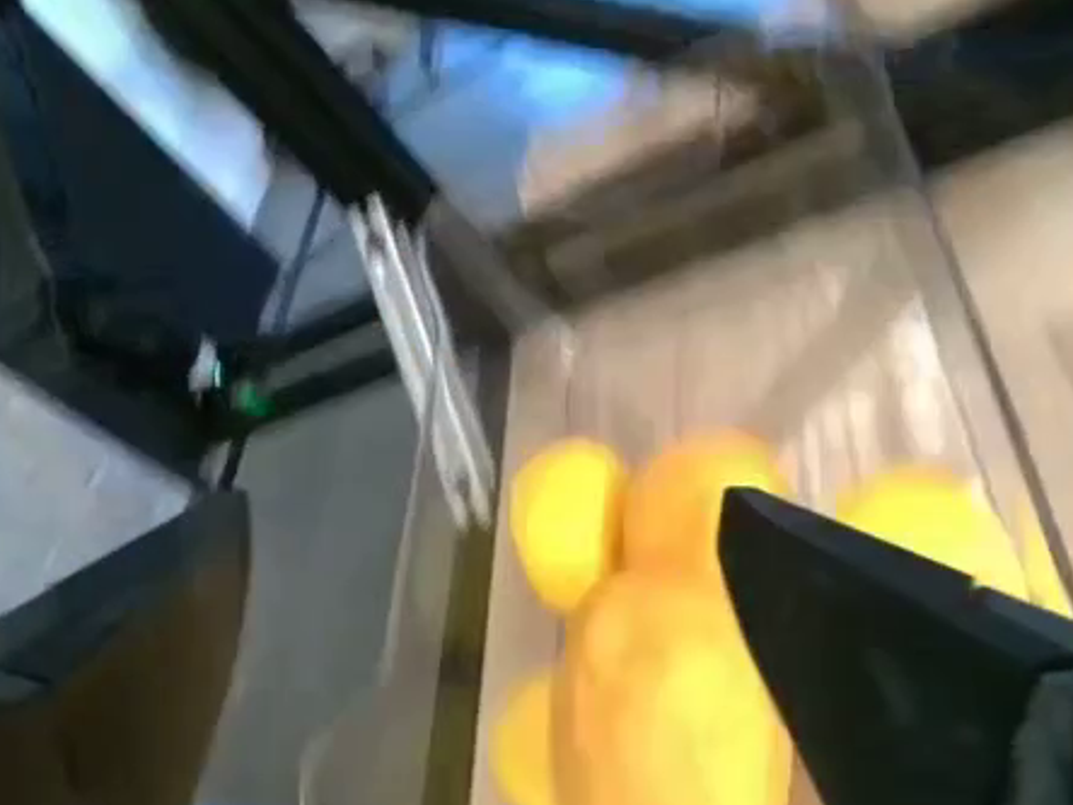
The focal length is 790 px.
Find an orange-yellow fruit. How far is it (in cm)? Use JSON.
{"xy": [569, 484], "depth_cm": 27.8}
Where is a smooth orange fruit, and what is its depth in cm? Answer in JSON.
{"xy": [520, 745], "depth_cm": 24.3}
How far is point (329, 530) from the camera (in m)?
0.427
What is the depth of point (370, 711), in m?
0.338
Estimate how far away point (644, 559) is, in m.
0.240
